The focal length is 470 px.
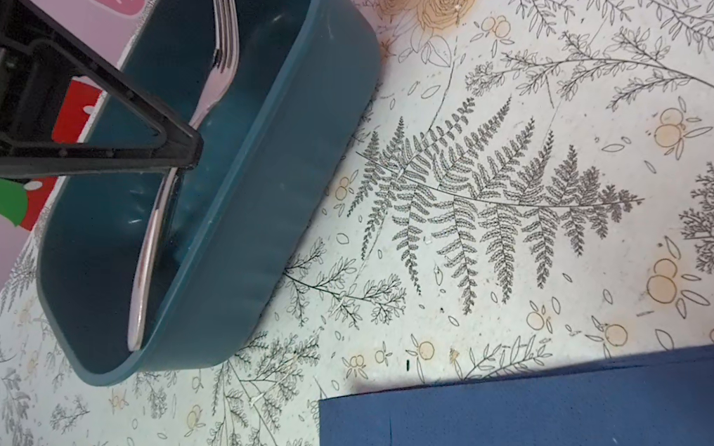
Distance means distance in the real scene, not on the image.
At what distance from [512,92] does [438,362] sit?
0.424ft

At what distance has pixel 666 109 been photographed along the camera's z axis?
0.574 feet

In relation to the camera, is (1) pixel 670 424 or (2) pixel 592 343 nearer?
(1) pixel 670 424

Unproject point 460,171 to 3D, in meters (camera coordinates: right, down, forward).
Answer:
(0.054, -0.025, 0.236)

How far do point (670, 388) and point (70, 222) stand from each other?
0.364 m

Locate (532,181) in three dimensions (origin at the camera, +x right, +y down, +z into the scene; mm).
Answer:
(82, -18, 208)

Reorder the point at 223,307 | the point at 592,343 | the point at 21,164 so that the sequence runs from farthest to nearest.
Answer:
the point at 223,307 > the point at 21,164 > the point at 592,343

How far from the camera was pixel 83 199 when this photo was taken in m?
0.368

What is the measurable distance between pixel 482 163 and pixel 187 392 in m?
0.232

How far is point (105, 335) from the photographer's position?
0.311m

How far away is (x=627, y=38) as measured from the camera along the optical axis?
0.194m

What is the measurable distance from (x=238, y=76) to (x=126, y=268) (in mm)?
148

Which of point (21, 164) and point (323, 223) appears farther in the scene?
point (323, 223)

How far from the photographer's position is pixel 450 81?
0.256 meters

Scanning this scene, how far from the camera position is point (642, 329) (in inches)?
6.35

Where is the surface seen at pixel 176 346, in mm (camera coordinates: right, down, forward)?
(-85, 58, 262)

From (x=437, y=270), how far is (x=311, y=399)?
96 millimetres

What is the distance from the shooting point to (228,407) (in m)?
0.303

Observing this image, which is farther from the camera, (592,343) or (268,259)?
(268,259)

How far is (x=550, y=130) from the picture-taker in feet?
0.682

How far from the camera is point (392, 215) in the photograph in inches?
10.15

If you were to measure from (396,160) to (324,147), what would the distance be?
0.132ft

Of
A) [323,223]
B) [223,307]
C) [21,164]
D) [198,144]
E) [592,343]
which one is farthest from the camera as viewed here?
[323,223]
